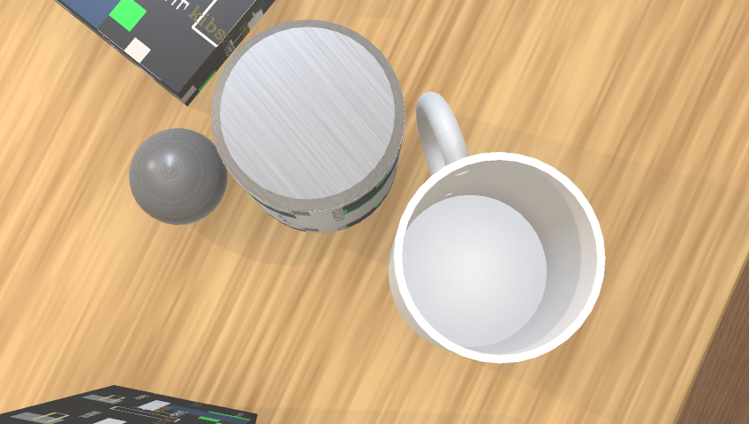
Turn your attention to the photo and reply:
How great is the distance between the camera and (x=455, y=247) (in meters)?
0.498

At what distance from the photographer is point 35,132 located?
1.664ft

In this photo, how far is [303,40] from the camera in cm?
40.0

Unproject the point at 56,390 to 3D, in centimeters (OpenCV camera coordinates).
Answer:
(-15.0, 8.4, 49.5)

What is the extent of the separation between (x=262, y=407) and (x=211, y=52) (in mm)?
167

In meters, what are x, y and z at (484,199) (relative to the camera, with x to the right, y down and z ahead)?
(0.052, -0.006, 0.501)

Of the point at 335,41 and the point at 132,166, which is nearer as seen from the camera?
the point at 335,41

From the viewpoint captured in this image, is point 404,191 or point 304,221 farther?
point 404,191

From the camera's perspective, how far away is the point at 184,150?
46.4 centimetres

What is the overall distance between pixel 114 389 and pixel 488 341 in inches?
6.81

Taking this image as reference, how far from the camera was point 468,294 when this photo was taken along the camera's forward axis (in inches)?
19.53

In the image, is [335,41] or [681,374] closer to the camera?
[335,41]

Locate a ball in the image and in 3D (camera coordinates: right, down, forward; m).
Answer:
[177,176], at (-0.086, -0.016, 0.461)

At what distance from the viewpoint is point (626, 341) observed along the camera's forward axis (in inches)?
19.62

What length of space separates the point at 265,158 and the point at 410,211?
0.190 feet

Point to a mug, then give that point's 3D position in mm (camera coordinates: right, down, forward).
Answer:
(493, 249), at (56, 18, 498)

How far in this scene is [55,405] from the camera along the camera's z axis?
0.385 m

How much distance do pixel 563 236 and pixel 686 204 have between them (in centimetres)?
9.3

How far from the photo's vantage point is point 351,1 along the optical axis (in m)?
0.514
